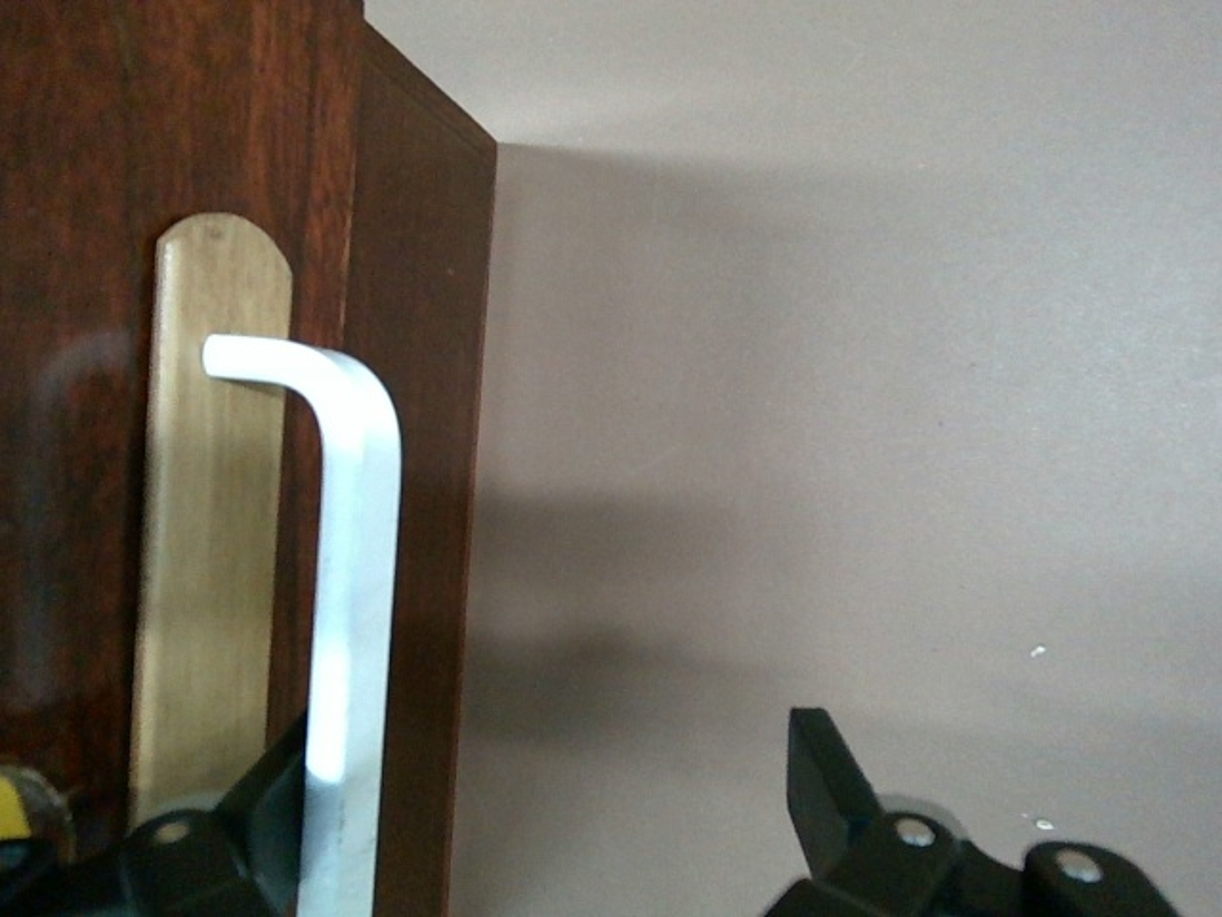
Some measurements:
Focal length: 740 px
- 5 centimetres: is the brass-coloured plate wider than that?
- nope
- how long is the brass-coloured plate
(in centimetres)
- 10.8 centimetres
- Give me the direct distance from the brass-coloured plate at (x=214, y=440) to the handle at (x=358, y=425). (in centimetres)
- 3.5 centimetres
